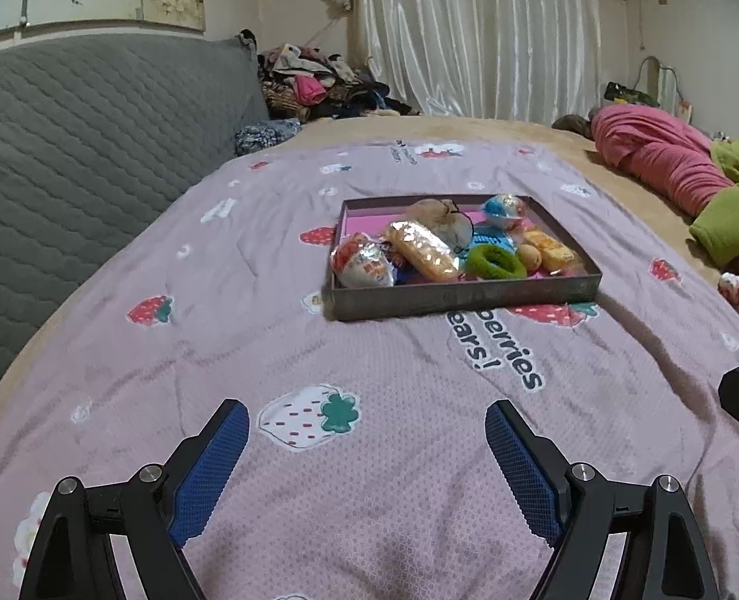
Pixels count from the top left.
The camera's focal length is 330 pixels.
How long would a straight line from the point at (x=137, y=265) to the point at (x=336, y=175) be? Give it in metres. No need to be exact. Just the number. 0.43
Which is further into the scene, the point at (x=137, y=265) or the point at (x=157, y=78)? point at (x=157, y=78)
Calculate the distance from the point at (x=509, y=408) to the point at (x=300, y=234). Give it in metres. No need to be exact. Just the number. 0.43
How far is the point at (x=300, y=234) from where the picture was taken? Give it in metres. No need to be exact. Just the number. 0.48
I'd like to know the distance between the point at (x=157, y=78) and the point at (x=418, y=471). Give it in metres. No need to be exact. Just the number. 1.11
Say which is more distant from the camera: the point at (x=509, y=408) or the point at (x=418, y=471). point at (x=418, y=471)
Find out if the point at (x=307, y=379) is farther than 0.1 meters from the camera Yes.
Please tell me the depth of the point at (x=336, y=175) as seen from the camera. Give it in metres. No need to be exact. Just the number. 0.66
